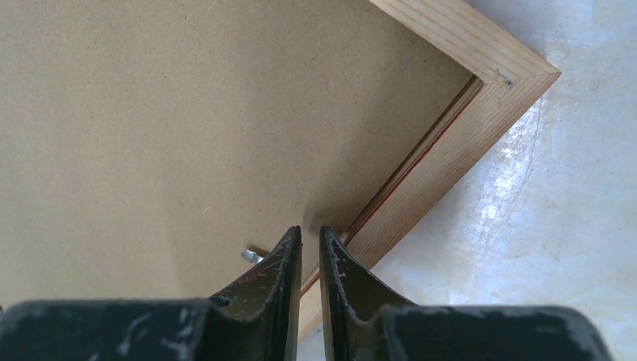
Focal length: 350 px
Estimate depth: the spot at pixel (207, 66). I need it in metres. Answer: 0.140 metres
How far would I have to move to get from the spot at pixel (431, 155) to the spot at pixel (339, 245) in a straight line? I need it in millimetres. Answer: 44 millimetres
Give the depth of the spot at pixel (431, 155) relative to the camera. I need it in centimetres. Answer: 12.1 centimetres
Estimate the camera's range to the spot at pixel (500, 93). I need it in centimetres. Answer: 10.5 centimetres
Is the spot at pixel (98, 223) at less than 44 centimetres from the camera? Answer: yes
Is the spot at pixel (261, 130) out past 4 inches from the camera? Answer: yes
